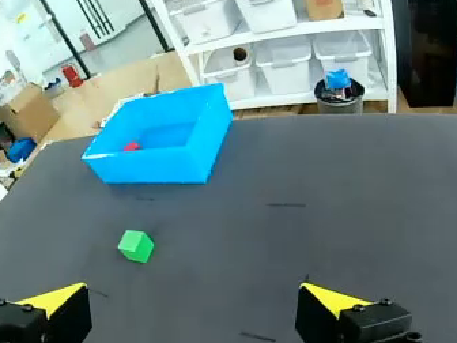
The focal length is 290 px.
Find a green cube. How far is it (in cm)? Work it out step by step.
Position in the image: (136, 245)
Edges: (119, 240), (153, 251)
Span in the image = √((153 - 119)² + (251 - 240)²) = 36 px
Actual span ≈ 4.6 cm
Depth = focal length × actual span / span in the image = 290 × 4.6 / 36 = 37.1 cm
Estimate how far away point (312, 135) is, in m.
0.401
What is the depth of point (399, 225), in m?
0.258
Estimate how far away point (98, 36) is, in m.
3.499
